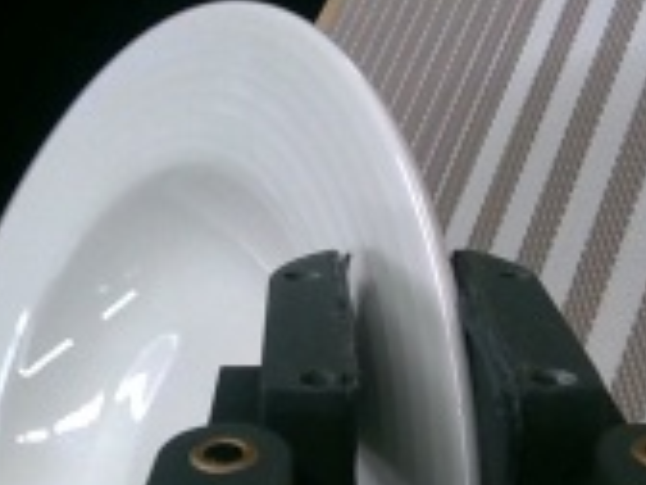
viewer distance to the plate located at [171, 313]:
19.3 cm.
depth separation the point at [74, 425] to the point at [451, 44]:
11.8 cm.
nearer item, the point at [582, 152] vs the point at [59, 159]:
The point at [59, 159].
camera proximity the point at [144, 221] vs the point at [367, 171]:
The point at [367, 171].
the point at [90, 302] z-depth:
21.1 cm.
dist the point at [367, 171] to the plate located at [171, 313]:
10.4 cm.
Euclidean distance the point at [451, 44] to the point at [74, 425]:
20.6 cm.
